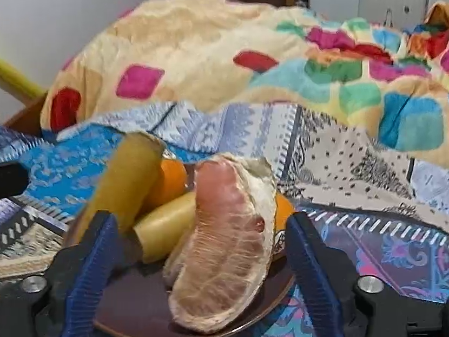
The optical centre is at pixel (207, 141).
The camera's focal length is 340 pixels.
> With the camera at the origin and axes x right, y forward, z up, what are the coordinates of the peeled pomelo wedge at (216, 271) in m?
(0.010, 0.190, -0.080)
